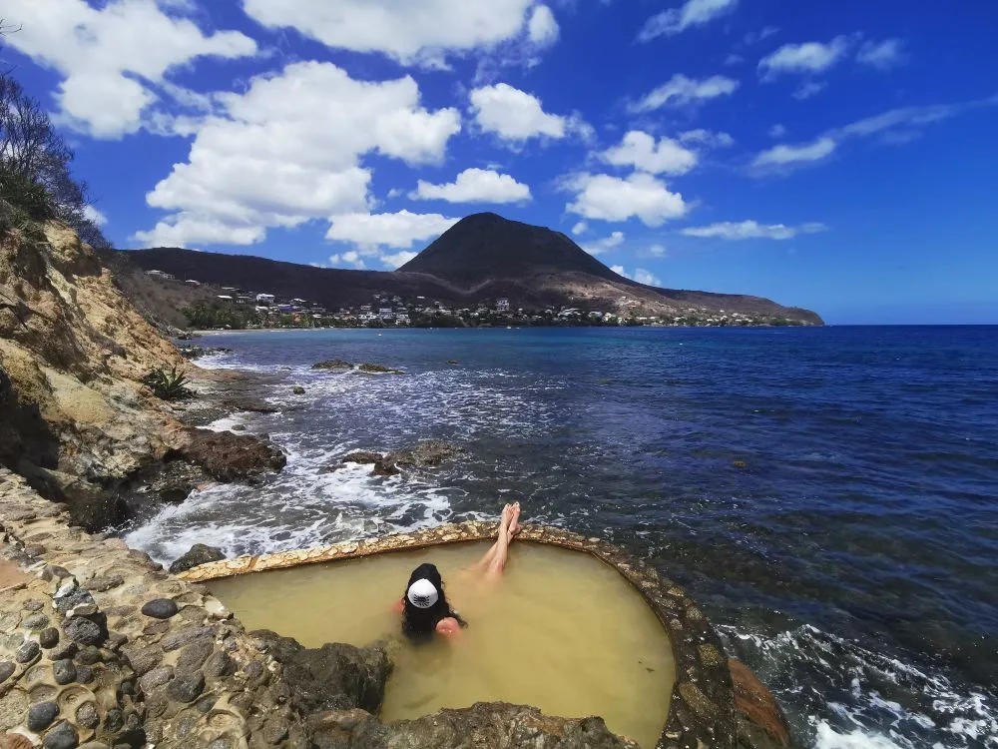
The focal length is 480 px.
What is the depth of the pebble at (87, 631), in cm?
302.2
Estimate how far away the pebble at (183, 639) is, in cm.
337.6
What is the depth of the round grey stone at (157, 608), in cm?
361.5
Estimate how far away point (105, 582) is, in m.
3.836
